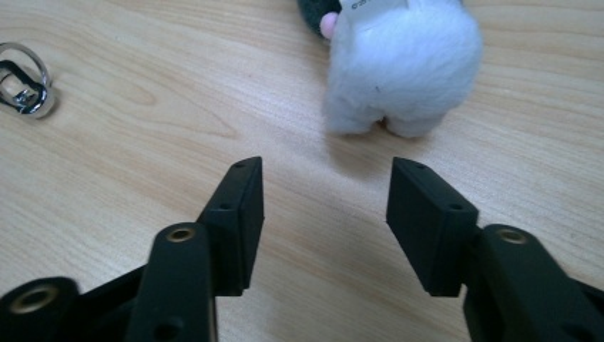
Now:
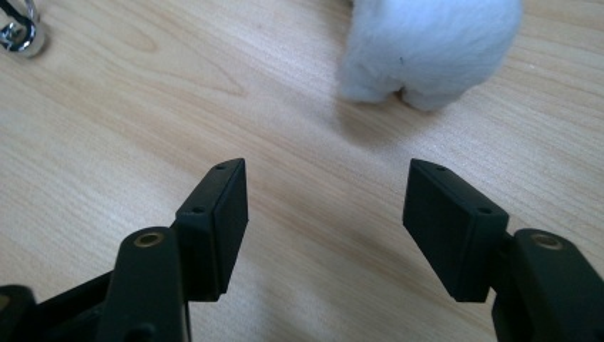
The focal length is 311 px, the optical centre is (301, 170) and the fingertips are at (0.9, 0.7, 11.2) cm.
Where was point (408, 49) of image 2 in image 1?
[381, 78]
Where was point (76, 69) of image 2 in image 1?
[81, 125]
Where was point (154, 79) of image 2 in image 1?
[153, 128]
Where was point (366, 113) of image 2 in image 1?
[355, 145]
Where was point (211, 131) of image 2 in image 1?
[207, 173]
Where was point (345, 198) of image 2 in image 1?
[341, 229]
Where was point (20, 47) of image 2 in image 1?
[32, 109]
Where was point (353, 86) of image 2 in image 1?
[338, 119]
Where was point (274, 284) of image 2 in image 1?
[274, 324]
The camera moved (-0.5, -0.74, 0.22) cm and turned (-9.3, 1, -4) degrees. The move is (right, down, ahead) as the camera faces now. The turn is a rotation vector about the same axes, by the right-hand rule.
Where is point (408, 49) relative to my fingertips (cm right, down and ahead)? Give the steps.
In image 1: (381, 78)
Lens distortion: small
With the camera's turn undone = (381, 78) rotated by (9.3, -1, 4) degrees = (388, 27)
Disparity in y = 27 - 49 = -22 px
Pixels from centre = 27 - 170 = -143 px
Depth = (focal length * move down - pixels from centre * move ahead) / disparity = (311 * (-0.74) - (-143) * 0.22) / (-22) = (-230.14 - (-31.46)) / (-22) = -198.68 / (-22) = 9.0 cm
Right of the camera = (x - centre x) * depth / focal length = (408 - 301) * 9.0 / 311 = 3.1 cm
Down from the camera = (y - centre y) * depth / focal length = (49 - 170) * 9.0 / 311 = -3.5 cm
From the fingertips = (right, down, depth) - fingertips = (3.1, -3.5, 9.0) - (0.9, 0.7, 11.2) = (2.2, -4.2, -2.2) cm
Would closing now pinch that exact spot? no
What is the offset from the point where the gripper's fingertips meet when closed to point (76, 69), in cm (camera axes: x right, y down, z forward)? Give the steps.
In image 1: (81, 125)
Lens distortion: small
With the camera's turn undone = (81, 125) rotated by (9.3, -1, 4) degrees = (69, 54)
Disparity in y = 54 - 69 = -15 px
Pixels from centre = 54 - 170 = -116 px
Depth = (focal length * move down - pixels from centre * move ahead) / disparity = (311 * (-0.74) - (-116) * 0.22) / (-15) = (-230.14 - (-25.52)) / (-15) = -204.62 / (-15) = 13.6 cm
Right of the camera ≈ -10.0 cm
Down from the camera ≈ -4.5 cm
From the fingertips = (right, down, depth) - fingertips = (-10.0, -4.5, 13.6) - (0.9, 0.7, 11.2) = (-10.9, -5.2, 2.4) cm
Would closing now pinch that exact spot? no
